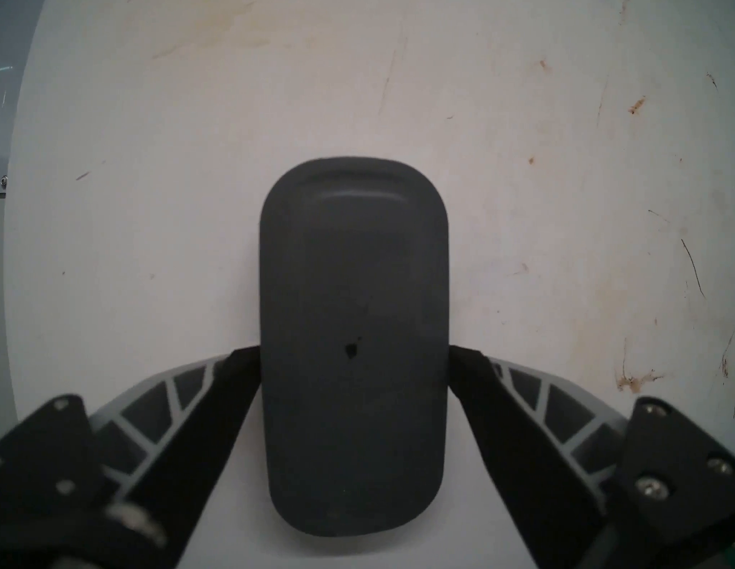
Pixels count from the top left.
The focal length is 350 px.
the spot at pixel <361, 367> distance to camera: 4 inches.
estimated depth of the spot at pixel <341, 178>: 4 inches.
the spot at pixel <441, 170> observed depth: 5 inches.
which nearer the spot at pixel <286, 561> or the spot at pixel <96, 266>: The spot at pixel <96, 266>.
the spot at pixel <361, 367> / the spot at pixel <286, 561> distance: 4 inches.
